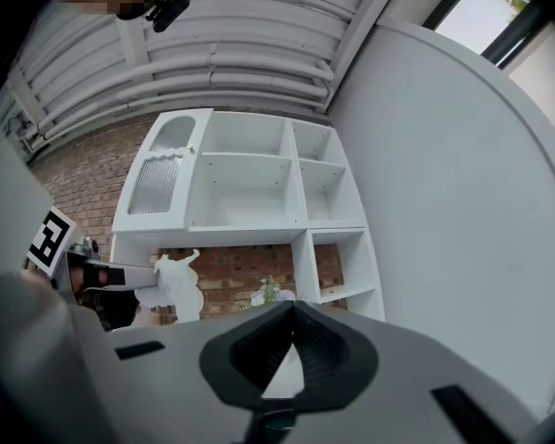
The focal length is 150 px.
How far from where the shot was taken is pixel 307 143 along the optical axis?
86.3 centimetres

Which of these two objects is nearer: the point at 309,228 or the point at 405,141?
the point at 309,228

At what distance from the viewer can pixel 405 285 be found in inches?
22.43

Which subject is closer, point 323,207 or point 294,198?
point 294,198

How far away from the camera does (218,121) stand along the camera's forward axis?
27.17 inches

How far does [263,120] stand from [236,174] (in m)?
0.348

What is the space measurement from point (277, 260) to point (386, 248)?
639 millimetres

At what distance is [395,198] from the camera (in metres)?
0.668

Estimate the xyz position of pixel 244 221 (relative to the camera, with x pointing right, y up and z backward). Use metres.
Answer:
(-0.160, 0.003, -0.721)

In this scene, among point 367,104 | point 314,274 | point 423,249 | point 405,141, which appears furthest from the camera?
point 367,104

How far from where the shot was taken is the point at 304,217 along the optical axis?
1.732ft

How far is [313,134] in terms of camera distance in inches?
31.74

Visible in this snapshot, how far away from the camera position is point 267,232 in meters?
0.516

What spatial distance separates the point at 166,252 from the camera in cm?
66.1

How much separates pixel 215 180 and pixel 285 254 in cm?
51.8

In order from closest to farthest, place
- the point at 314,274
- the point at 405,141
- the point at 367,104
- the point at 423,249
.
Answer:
1. the point at 314,274
2. the point at 423,249
3. the point at 405,141
4. the point at 367,104

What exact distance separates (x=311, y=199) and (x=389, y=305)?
0.794 m

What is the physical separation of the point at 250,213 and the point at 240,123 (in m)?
0.499

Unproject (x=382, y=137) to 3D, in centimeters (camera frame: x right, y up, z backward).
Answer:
(64.4, 54.5, -72.7)

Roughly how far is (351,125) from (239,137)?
898 mm

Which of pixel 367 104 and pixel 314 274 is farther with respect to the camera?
pixel 367 104

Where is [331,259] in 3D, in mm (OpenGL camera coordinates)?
(310, -217, -796)

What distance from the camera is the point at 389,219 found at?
710mm
